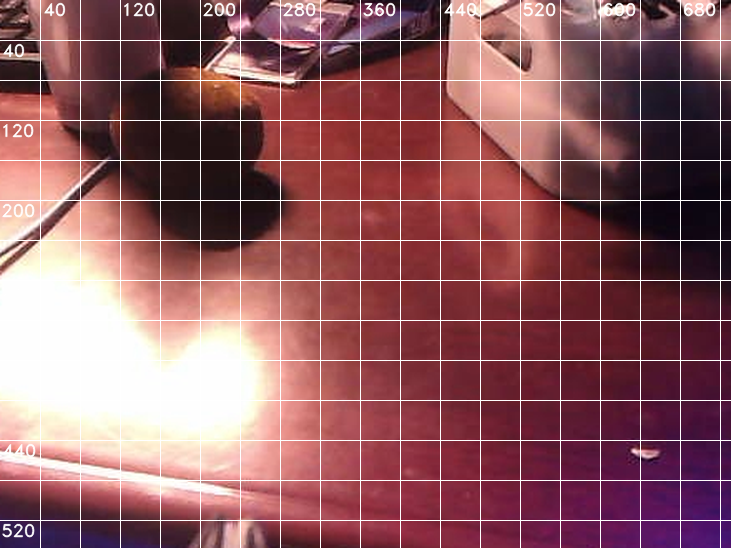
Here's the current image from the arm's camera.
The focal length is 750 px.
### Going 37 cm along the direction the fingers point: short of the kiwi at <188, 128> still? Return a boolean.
false

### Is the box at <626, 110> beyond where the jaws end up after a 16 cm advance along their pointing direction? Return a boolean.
true

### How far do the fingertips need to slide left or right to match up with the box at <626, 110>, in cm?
right by 13.6 cm

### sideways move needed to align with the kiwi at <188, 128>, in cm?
left by 4.6 cm

